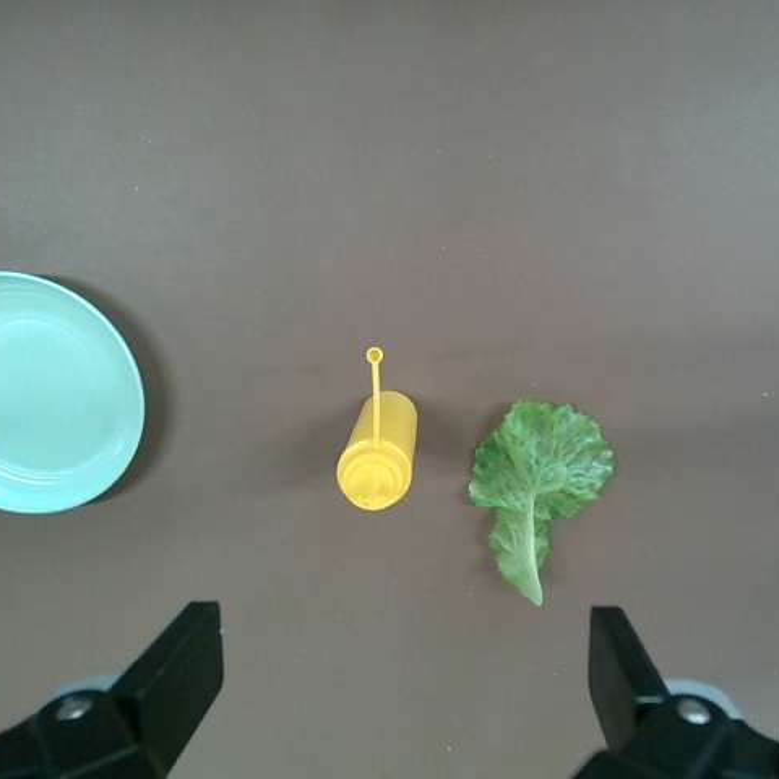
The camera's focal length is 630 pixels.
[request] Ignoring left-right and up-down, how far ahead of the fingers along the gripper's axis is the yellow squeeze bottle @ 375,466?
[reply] 22.4 cm forward.
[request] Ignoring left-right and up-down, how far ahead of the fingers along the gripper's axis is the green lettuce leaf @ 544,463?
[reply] 36.4 cm forward.
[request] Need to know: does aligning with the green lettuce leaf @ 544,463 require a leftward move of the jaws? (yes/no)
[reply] No.
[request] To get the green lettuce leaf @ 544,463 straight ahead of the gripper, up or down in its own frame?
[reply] The gripper should go down.
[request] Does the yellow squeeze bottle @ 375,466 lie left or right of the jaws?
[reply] Left for the yellow squeeze bottle @ 375,466.
